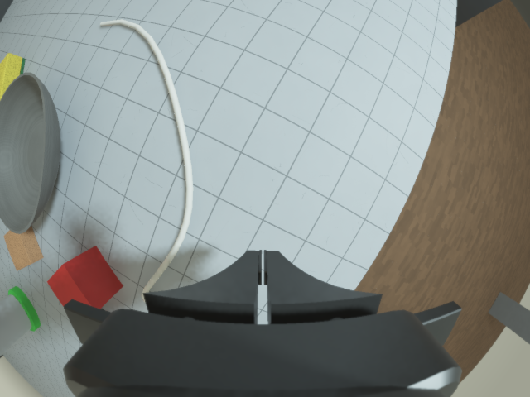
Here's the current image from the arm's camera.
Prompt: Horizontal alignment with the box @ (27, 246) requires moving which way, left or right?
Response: Left.

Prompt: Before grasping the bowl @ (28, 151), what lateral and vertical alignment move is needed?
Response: 29.2 cm to the left and 8.3 cm up.

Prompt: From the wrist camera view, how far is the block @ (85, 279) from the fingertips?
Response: 16.6 cm.

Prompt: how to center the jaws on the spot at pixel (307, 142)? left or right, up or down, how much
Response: 3.5 cm to the right and 6.7 cm up.

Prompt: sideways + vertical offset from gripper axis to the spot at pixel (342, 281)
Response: 7.4 cm to the right and 5.6 cm down.

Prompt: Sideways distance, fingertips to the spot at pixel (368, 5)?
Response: 10.8 cm to the right.

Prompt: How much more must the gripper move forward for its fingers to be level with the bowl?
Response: 4.8 cm.

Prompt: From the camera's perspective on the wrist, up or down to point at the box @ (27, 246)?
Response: Down.

